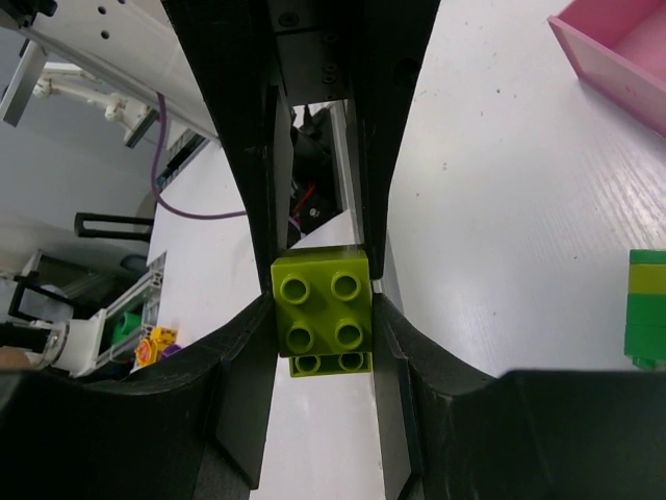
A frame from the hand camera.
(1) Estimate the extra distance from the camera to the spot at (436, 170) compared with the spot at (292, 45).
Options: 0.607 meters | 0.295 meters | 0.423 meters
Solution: 0.295 meters
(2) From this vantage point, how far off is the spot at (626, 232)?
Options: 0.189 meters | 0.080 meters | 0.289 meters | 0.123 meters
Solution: 0.289 meters
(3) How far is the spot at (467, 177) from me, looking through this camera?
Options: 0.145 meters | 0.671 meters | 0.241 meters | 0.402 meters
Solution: 0.402 meters
